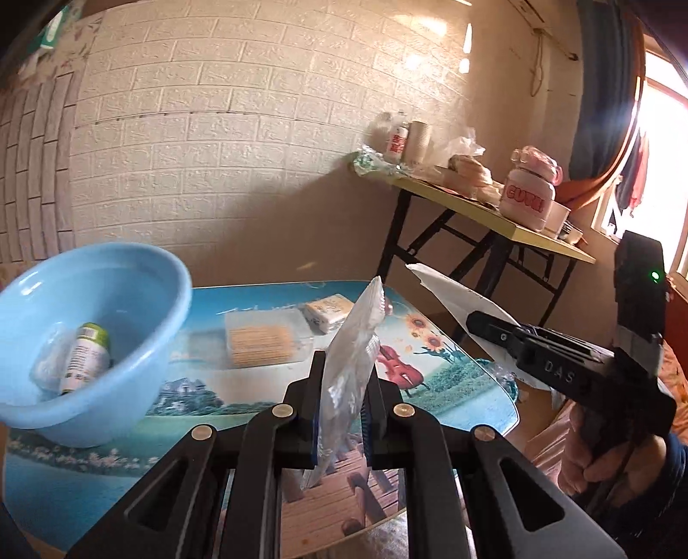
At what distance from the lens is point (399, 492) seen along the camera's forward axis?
15.4cm

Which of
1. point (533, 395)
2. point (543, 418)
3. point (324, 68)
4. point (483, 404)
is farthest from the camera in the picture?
point (533, 395)

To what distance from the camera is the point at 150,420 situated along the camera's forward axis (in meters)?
0.157

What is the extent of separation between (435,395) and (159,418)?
279mm

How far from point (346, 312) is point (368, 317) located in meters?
0.244

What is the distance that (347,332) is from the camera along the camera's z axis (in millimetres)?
105

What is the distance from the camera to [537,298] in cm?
124.7

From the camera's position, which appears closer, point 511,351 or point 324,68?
point 511,351

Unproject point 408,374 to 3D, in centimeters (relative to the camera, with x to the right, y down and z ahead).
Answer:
(7.6, 11.0, 28.9)

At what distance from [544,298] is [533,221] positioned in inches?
45.74

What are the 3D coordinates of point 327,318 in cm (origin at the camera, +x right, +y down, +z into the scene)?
(-2.0, 4.8, 32.5)

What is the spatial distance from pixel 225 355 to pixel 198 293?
5.54 inches

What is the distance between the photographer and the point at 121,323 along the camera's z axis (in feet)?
0.758

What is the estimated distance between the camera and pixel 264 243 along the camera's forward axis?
0.805 m

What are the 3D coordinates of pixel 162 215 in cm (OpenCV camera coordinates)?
(-51.4, -19.0, 61.2)

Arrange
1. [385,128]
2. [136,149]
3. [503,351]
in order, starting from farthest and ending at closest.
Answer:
[385,128], [136,149], [503,351]

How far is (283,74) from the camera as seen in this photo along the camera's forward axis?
561mm

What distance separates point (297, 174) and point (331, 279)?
0.409m

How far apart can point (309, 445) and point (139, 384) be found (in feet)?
0.470

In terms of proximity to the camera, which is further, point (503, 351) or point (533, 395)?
point (533, 395)

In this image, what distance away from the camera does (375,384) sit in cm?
9.1

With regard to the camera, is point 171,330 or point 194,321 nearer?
point 171,330

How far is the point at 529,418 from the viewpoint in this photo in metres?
0.885
